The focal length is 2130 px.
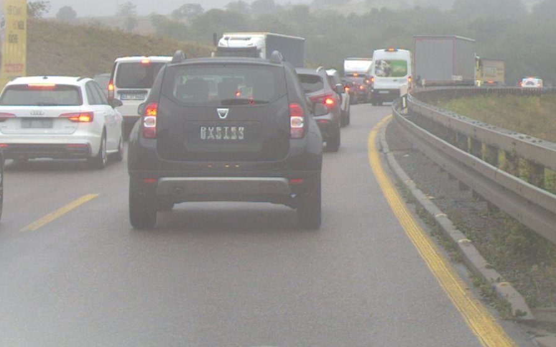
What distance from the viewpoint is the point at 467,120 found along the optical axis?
633 inches

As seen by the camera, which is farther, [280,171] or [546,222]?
[280,171]

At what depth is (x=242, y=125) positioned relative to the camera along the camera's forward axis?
19.0 meters

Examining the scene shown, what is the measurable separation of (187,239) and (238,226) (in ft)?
1.52

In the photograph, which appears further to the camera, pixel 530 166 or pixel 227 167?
pixel 227 167

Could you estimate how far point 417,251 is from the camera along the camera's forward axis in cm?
1607

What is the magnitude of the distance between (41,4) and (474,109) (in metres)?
3.37

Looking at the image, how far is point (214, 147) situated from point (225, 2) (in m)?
1.30

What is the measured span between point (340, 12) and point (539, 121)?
1.70 m

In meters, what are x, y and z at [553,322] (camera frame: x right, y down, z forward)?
(2.06, 1.11, 16.01)

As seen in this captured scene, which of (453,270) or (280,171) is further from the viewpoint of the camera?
(280,171)

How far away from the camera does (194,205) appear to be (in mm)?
19187

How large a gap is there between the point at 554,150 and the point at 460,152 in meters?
0.70

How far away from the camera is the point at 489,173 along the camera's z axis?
15987 millimetres

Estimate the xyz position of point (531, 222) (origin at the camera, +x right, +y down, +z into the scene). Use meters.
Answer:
(1.90, 0.36, 16.00)

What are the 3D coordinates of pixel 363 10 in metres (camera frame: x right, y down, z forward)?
(0.76, -1.44, 18.97)

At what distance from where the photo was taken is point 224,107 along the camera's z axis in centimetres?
1908

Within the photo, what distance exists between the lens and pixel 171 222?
19419 millimetres

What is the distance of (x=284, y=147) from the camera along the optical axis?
19.0m

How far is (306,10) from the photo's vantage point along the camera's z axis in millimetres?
18978

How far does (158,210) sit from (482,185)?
4013 millimetres
